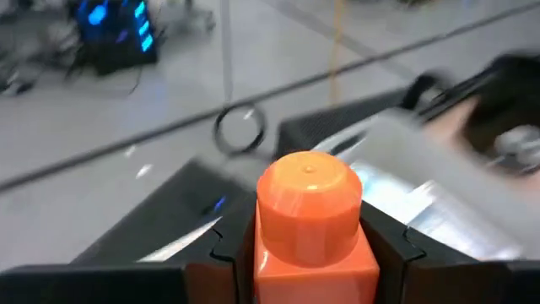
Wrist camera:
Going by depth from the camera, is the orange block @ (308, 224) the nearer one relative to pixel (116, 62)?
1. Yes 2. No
1
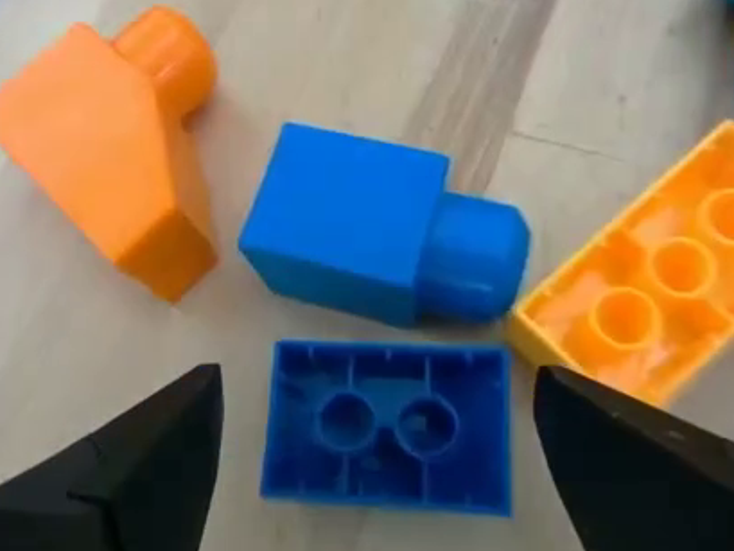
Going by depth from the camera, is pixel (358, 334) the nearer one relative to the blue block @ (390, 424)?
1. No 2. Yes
1
